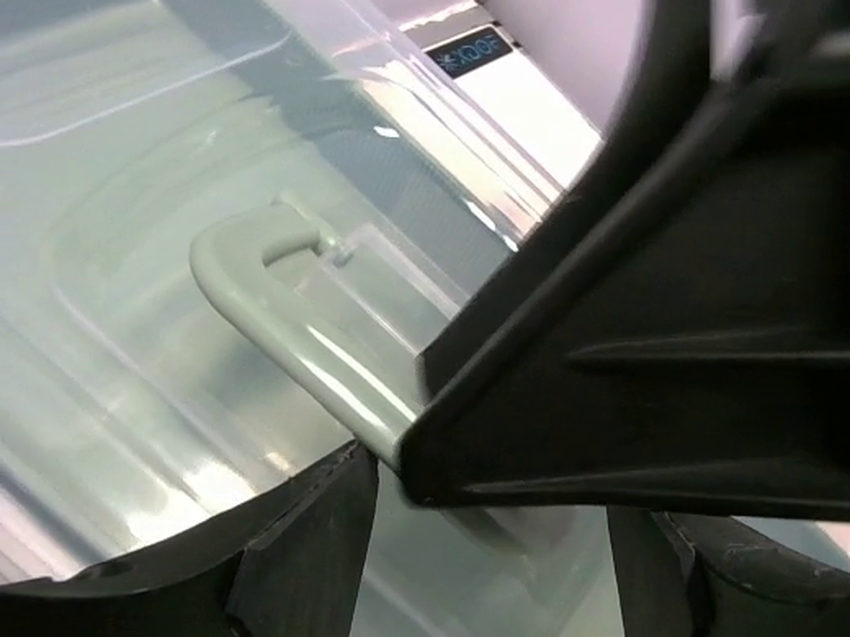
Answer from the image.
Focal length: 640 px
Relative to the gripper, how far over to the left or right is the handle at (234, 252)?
5.4 cm to the left.
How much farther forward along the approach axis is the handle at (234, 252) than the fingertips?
Roughly 2.6 cm.
